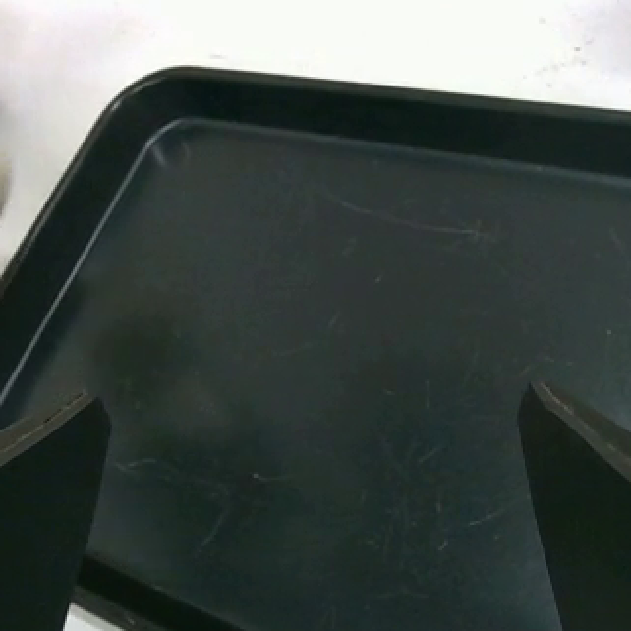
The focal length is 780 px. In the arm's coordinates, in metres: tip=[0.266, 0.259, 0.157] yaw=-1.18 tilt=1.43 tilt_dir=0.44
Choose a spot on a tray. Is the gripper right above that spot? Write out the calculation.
Tray: at (453, 280)
Where the gripper would land: (452, 567)
Error right in the image ~ 0.010 m
Error up in the image ~ 0.112 m
Image right, in the arm's axes = (cos(yaw), sin(yaw)) = (cos(-1.18), sin(-1.18)) = (0.381, -0.925)
Image up, in the arm's axes = (-sin(yaw), cos(yaw)) = (0.925, 0.381)
Move = error right * image right + error up * image up = 0.010 * (0.381, -0.925) + 0.112 * (0.925, 0.381) = (0.107, 0.033) m
Target = tip + move = (0.266, 0.259) + (0.107, 0.033) = (0.373, 0.292) m
Length of the move = sqrt(0.107**2 + 0.033**2) = 0.112 m
Lined up (within 0.02 m)? 0.112 >= 0.02, so no
